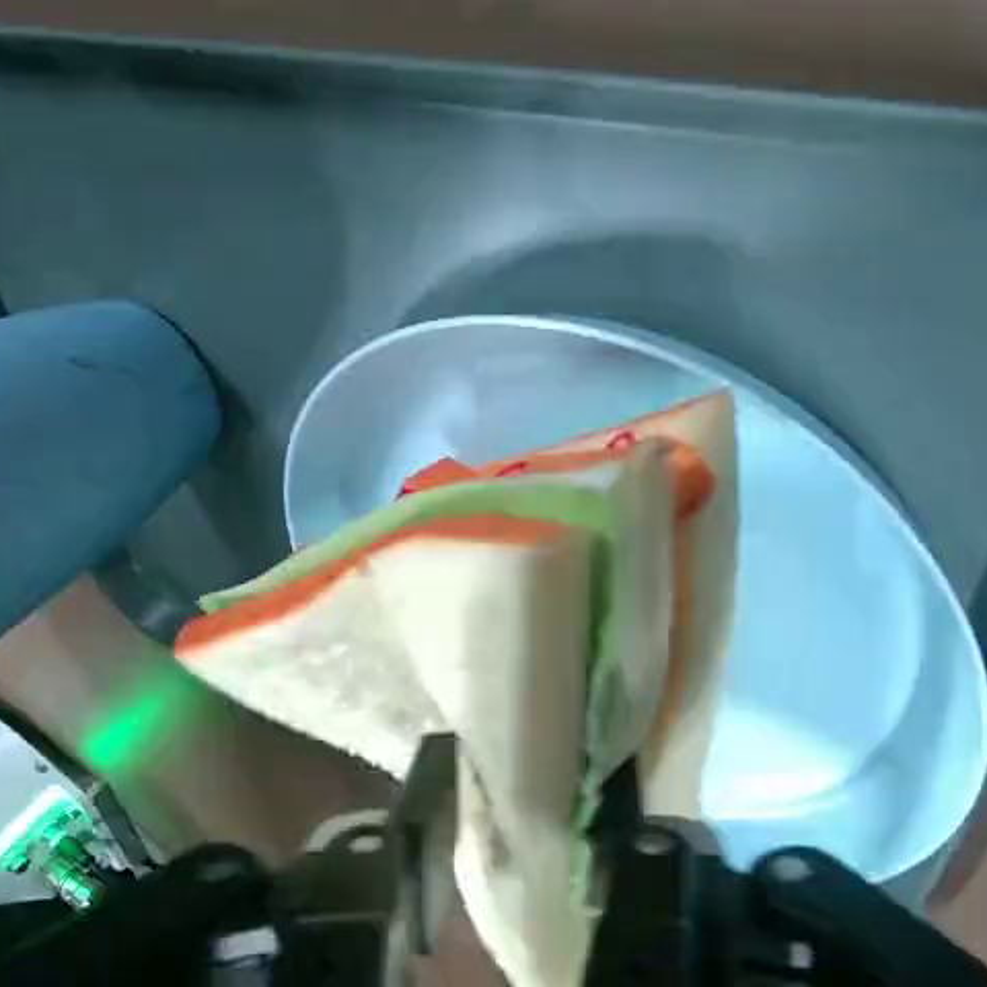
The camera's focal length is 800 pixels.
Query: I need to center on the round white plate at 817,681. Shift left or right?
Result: right
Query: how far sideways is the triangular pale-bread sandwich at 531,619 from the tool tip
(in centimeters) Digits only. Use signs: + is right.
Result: 0.3
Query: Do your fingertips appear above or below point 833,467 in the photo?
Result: below
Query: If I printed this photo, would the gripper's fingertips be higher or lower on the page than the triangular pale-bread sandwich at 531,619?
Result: lower
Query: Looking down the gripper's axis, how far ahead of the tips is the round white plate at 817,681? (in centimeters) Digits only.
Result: 3.7
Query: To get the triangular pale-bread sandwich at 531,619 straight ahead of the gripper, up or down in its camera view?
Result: up
